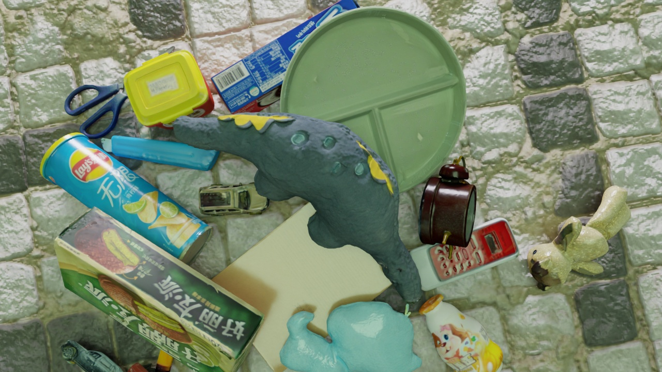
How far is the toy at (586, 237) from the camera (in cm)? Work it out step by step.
Edges: (536, 281), (630, 211)
Real span across the view: about 14.4 cm
Span in the image = sqrt((630 - 536)^2 + (281 - 211)^2) = 117 px
Focal length: about 470 px
Depth = focal length * real span / span in the image = 470 * 14.4 / 117 = 57.8 cm
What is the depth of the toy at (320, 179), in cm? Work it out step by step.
Edges: (181, 116), (421, 298)
Real span across the view: about 34.2 cm
Span in the image = sqrt((421 - 181)^2 + (298 - 116)^2) = 301 px
Depth = focal length * real span / span in the image = 470 * 34.2 / 301 = 53.4 cm
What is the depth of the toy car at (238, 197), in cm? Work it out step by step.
Edges: (198, 202), (269, 200)
Real span across the view: about 9.0 cm
Span in the image = sqrt((269 - 198)^2 + (202 - 200)^2) = 71 px
Depth = focal length * real span / span in the image = 470 * 9.0 / 71 = 59.6 cm
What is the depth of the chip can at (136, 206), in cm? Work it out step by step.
Edges: (49, 147), (202, 248)
Real span across the view: about 22.9 cm
Span in the image = sqrt((202 - 49)^2 + (248 - 147)^2) = 183 px
Depth = focal length * real span / span in the image = 470 * 22.9 / 183 = 58.8 cm
